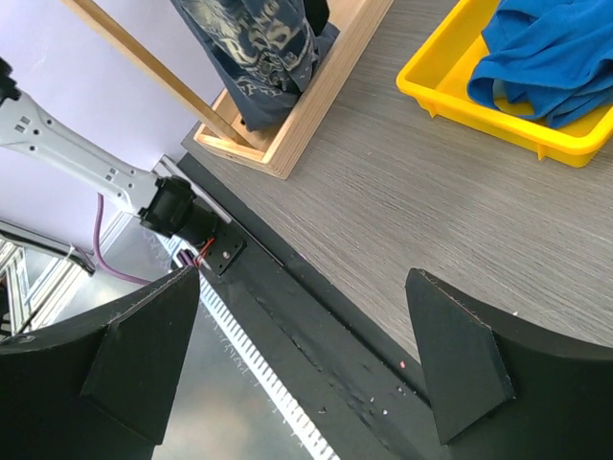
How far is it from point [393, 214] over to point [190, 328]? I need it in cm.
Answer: It comes to 37.3cm.
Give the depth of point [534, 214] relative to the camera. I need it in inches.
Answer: Somewhere near 15.1in.
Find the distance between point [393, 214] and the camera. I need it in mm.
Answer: About 476mm.
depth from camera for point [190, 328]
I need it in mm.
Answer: Point [190, 328] sits about 139mm away.
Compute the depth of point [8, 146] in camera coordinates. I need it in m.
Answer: I'd estimate 0.398m.
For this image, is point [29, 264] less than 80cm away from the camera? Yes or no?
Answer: no
